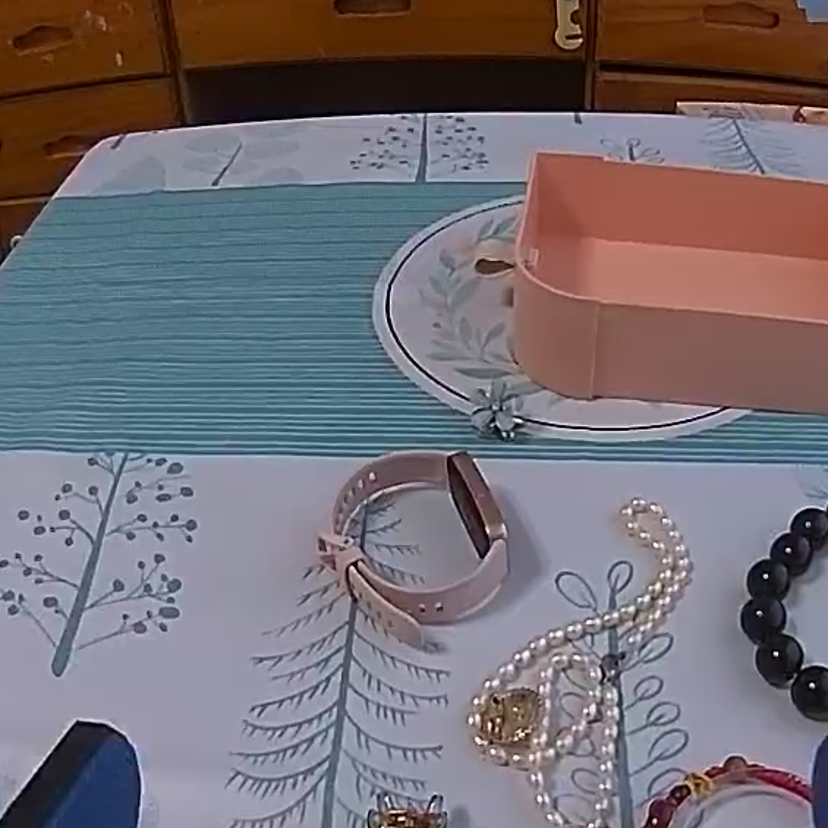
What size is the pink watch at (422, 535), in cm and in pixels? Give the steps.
True size ≈ 6.0 cm
Edge pixels: (357, 601), (483, 475)
Size in the image = √((483 − 357)² + (601 − 475)²) = 178 px
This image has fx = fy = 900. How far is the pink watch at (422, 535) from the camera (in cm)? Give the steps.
Depth = focal length × true size / size in the image = 900 × 6.0 / 178 = 30.3 cm
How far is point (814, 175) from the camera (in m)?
0.528
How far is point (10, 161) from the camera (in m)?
1.069
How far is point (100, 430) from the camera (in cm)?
36.5
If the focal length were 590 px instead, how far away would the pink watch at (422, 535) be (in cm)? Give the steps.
Depth = focal length × true size / size in the image = 590 × 6.0 / 178 = 19.9 cm
